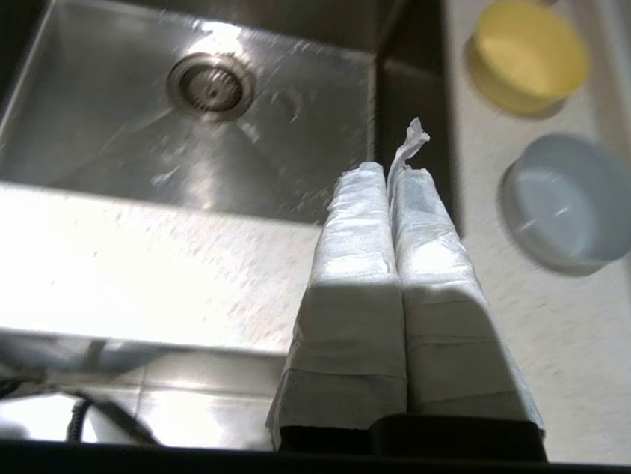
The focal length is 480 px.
the drain breadth: 4 in
the sink to the grey bowl dist: 18 in
the counter distance from lens: 15 in
